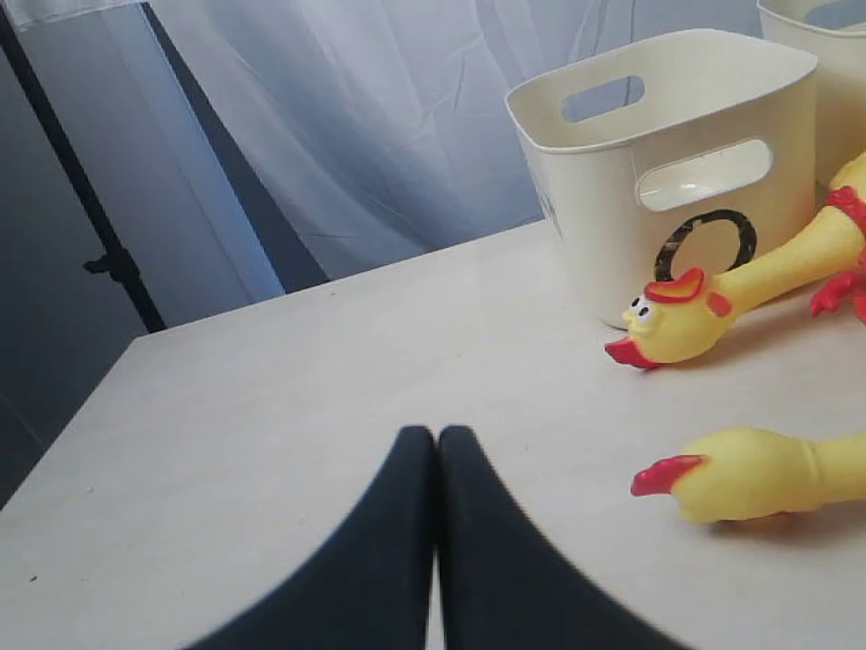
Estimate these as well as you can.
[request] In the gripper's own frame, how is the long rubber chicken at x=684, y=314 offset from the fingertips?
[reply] right 14.9 cm; down 7.9 cm; forward 26.7 cm
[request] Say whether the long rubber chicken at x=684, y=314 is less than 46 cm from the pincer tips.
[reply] yes
